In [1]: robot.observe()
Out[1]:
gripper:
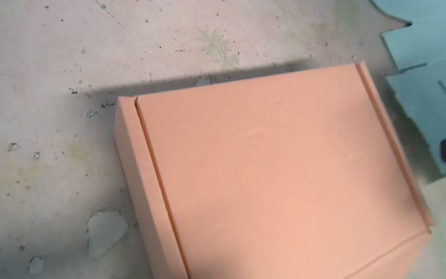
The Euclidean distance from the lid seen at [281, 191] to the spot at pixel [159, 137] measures 6.2 cm.
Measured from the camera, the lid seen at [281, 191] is 14.4 cm away.
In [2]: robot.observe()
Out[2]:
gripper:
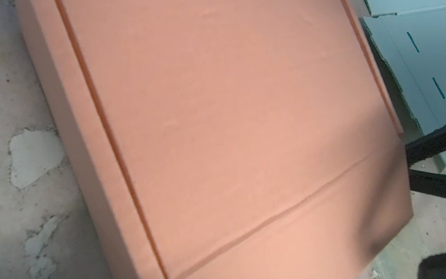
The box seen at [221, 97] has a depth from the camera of 10.6 cm.
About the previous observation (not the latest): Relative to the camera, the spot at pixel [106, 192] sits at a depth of 14.9 cm.
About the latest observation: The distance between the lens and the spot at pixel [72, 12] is 8.6 cm.
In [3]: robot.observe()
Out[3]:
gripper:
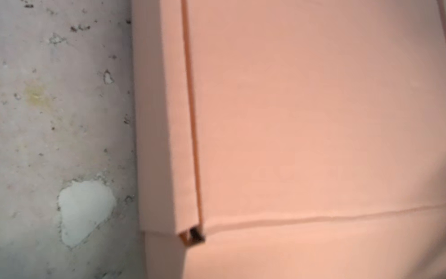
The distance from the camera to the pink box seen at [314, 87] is 11.0 cm.
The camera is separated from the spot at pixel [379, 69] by 13.1 cm.
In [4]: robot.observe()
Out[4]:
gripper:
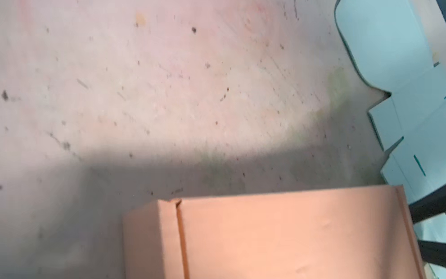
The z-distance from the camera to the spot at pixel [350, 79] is 27.4 cm.
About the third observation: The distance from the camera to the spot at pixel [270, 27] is 10.7 cm.
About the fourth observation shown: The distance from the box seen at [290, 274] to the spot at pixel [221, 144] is 7.4 cm.
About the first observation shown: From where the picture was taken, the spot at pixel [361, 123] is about 18.4 cm away.
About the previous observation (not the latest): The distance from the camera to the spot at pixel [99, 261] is 9.8 cm.
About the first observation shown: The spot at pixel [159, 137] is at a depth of 12.7 cm.
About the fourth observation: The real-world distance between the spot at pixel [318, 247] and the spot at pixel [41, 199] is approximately 10.7 cm.
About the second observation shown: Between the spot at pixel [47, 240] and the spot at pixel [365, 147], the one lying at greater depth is the spot at pixel [365, 147].
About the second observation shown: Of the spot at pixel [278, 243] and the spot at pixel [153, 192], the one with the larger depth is the spot at pixel [278, 243].
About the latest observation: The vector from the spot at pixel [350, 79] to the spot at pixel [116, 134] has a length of 21.6 cm.
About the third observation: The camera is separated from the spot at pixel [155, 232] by 9.3 cm.
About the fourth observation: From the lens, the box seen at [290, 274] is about 10.9 cm away.
